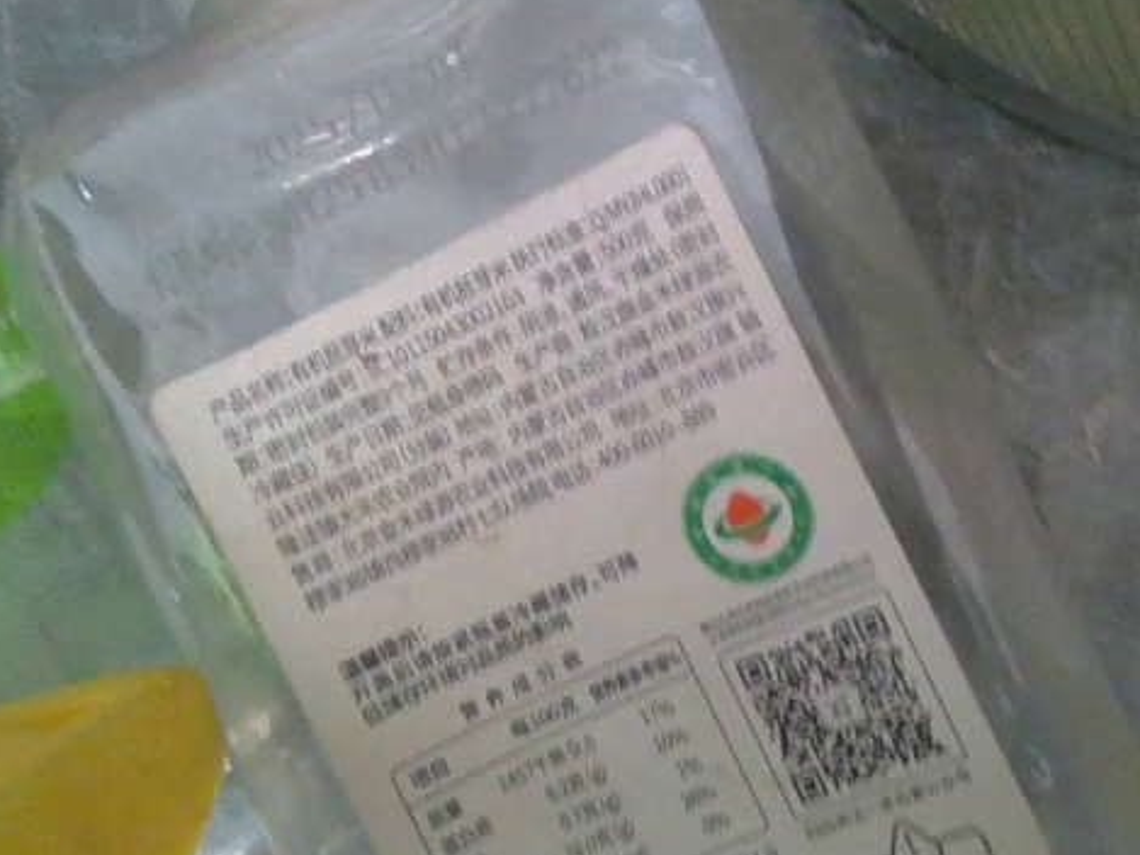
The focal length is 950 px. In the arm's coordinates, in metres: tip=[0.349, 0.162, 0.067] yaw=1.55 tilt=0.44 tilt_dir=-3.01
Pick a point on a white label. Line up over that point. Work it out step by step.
White label: at (543, 508)
Going straight down, the gripper lands at: (694, 715)
Offset right in the image: about -0.014 m
Offset up in the image: about 0.021 m
Image right, in the arm's axes = (cos(yaw), sin(yaw)) = (cos(1.55), sin(1.55)) = (0.021, 1.000)
Image up, in the arm's axes = (-sin(yaw), cos(yaw)) = (-1.000, 0.021)
Move = offset right * image right + offset up * image up = -0.014 * (0.021, 1.000) + 0.021 * (-1.000, 0.021) = (-0.021, -0.014) m
Goal = tip + move = (0.349, 0.162) + (-0.021, -0.014) = (0.328, 0.148) m
Distance to move = sqrt((-0.021)^2 + (-0.014)^2) = 0.025 m
Already lined up (within 0.02 m)? 0.025 >= 0.02, so no
